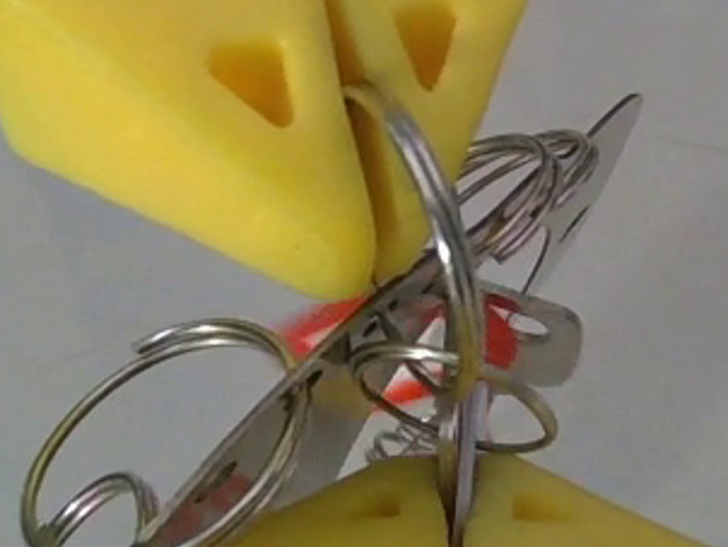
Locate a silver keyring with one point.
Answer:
(451, 222)

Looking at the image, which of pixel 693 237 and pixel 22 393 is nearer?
pixel 22 393

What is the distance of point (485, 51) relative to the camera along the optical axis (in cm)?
6.8

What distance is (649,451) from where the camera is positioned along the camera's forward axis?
0.292 metres

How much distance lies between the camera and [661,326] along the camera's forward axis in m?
0.324

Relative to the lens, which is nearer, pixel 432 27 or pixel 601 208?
pixel 432 27

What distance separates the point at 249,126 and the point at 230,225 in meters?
0.012

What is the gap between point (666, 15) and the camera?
0.453 meters

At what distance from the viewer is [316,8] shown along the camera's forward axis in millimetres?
63

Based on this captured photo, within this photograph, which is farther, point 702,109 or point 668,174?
point 702,109

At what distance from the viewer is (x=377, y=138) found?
2.60 inches

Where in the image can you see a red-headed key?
[326, 326]

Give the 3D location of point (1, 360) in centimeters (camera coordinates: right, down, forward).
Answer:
(-12.1, 2.8, 33.2)

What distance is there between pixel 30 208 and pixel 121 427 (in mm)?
116

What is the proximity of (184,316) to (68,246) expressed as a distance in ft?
0.198

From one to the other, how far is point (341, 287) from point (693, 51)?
1.335 ft

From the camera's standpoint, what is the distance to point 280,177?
0.063 metres

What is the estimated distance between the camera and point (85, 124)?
6.9 cm

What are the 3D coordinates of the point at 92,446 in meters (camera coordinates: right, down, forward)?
(-0.083, 0.052, 0.306)
